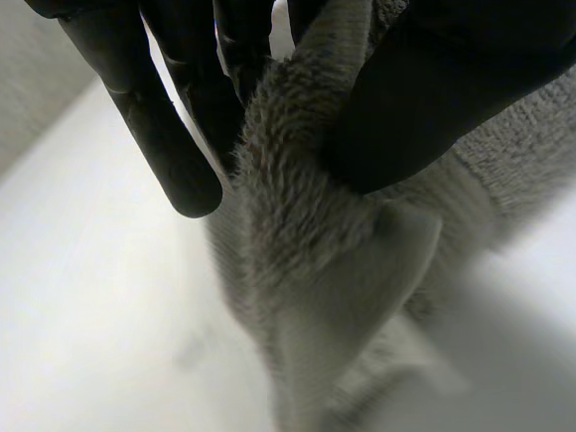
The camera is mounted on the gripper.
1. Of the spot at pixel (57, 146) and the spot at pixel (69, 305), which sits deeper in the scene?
the spot at pixel (57, 146)
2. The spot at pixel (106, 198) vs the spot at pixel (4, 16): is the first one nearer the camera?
yes
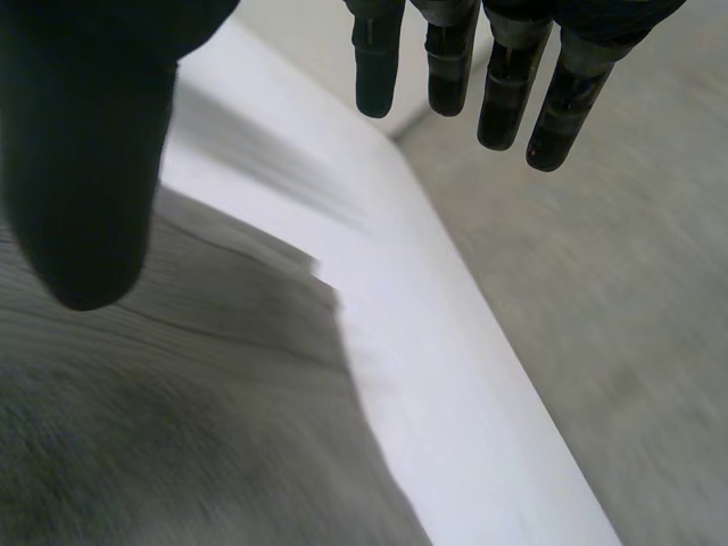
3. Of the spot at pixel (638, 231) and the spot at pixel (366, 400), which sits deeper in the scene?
the spot at pixel (638, 231)
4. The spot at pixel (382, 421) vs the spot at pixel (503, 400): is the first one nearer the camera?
yes
